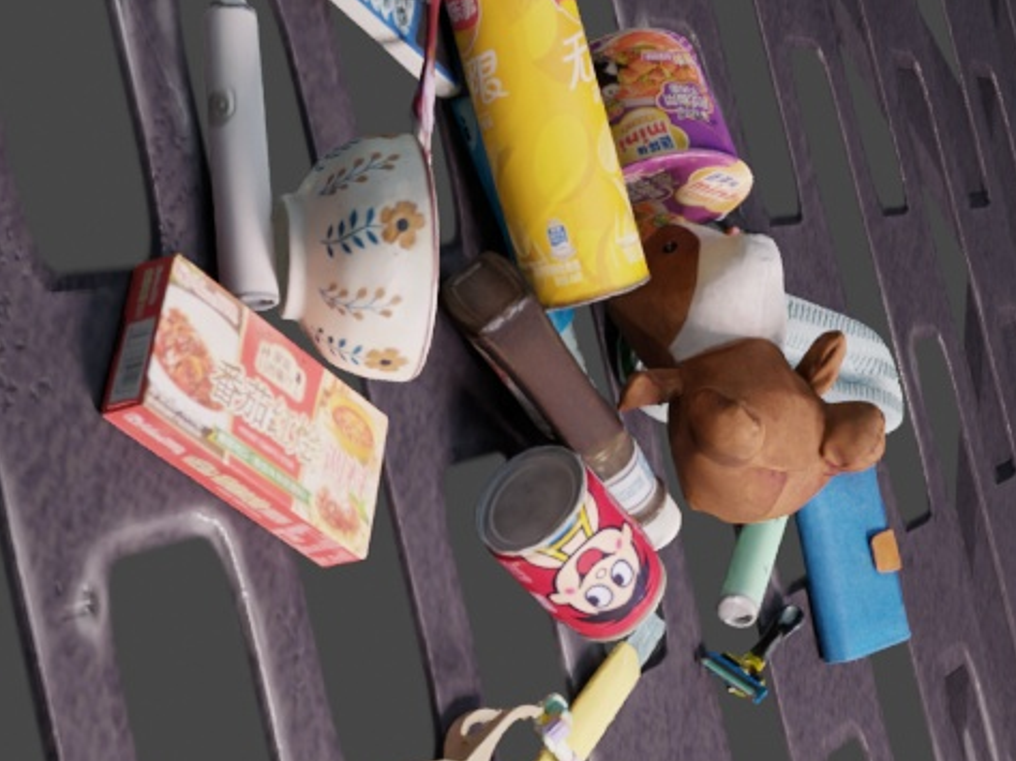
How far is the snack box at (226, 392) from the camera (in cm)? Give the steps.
Opposite edges: (121, 321), (377, 504)
Real size across the view ≈ 13.6 cm
Apparent size = √((377 - 121)² + (504 - 321)²) = 315 px
Focal length ≈ 1970 px
Depth = focal length · real size / apparent size = 1970 · 13.6 / 315 = 85.1 cm
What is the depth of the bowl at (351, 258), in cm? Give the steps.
Opposite edges: (360, 138), (360, 379)
Real size across the view ≈ 10.9 cm
Apparent size = 379 - 138 = 241 px
Depth = focal length · real size / apparent size = 1970 · 10.9 / 241 = 89.1 cm
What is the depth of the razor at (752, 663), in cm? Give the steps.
Opposite edges: (701, 666), (804, 609)
Real size across the view ≈ 7.3 cm
Apparent size = √((804 - 701)² + (666 - 609)²) = 118 px
Depth = focal length · real size / apparent size = 1970 · 7.3 / 118 = 121.9 cm
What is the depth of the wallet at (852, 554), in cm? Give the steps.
Opposite edges: (837, 477), (869, 657)
Real size across the view ≈ 12.7 cm
Apparent size = √((869 - 837)² + (657 - 477)²) = 183 px
Depth = focal length · real size / apparent size = 1970 · 12.7 / 183 = 136.7 cm
